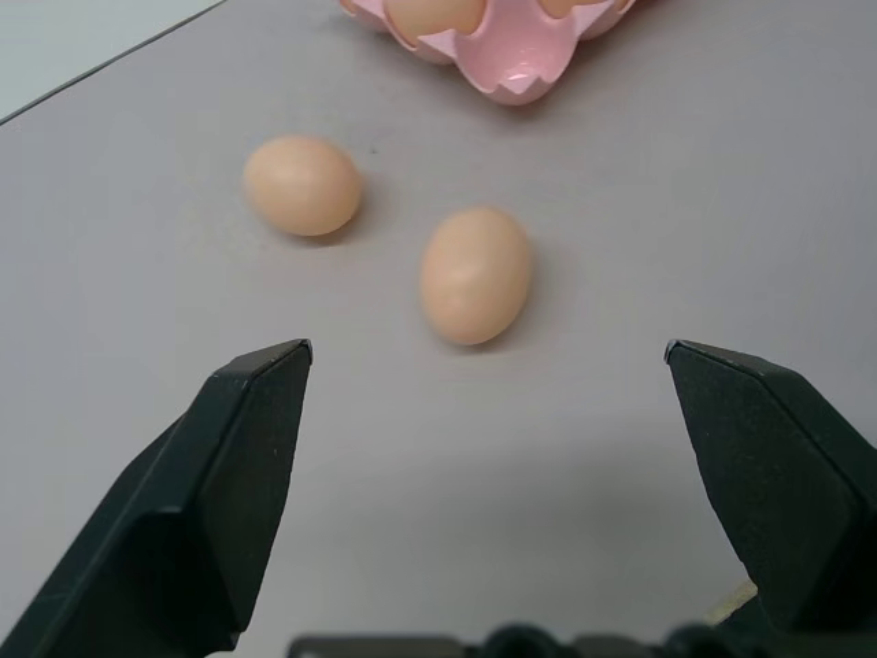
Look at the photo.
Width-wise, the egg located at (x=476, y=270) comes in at 3.6 cm.
